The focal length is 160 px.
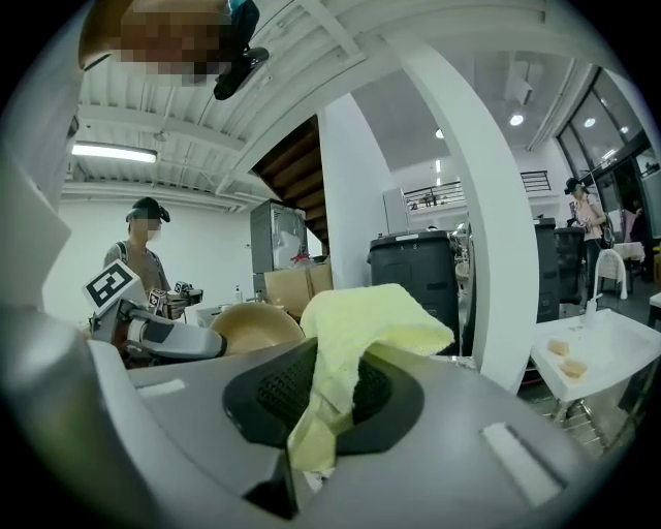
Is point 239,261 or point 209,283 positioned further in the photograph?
point 239,261

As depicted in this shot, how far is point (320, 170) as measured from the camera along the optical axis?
1.99 metres

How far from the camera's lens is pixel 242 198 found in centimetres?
266.2

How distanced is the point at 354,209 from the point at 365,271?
1.771 feet

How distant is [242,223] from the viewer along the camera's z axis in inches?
122.41

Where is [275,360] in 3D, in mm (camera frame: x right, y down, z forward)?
(-28, 50, 70)

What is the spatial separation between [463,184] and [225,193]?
125.76 inches

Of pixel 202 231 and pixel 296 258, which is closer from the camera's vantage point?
pixel 296 258

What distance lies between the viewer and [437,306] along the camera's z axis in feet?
2.61

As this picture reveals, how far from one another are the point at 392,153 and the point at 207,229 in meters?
5.62

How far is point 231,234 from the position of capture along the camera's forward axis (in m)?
2.91

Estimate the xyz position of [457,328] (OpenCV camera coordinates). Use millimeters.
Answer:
(784, 409, 757)

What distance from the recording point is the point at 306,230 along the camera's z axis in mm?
2034

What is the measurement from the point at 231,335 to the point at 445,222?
20.906ft

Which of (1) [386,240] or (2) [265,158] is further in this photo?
(2) [265,158]

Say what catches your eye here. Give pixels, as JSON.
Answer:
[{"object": "cloth", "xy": [360, 332]}]

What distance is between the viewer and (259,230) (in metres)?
1.77

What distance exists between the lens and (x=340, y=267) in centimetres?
105.3
